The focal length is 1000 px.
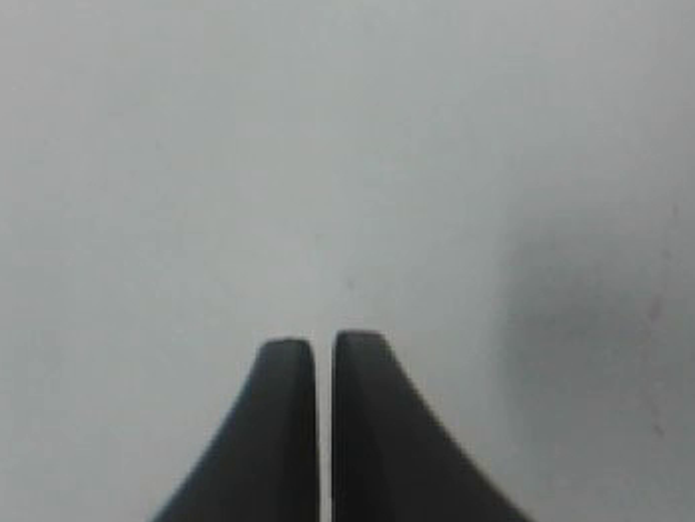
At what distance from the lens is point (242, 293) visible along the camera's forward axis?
0.199 meters

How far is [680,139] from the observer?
0.615 ft

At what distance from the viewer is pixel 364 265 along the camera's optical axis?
0.196 meters

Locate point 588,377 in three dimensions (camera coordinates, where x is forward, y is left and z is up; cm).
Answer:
(19.0, -4.4, -2.1)

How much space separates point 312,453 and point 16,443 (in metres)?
0.129

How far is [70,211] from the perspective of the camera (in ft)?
0.672

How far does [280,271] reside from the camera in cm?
19.8

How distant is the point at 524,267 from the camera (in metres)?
0.192

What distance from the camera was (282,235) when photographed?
0.198 metres

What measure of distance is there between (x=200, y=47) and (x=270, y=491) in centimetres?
13.4

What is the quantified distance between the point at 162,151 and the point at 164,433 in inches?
2.21

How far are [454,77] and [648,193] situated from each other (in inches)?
1.65

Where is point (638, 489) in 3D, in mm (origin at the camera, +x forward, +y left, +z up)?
(189, -52, -40)

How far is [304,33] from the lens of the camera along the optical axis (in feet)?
0.650

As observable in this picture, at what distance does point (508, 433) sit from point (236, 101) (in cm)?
8.3

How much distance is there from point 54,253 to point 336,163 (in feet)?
0.202

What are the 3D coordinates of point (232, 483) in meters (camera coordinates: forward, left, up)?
(0.086, 0.010, -0.018)

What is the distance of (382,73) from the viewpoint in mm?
196
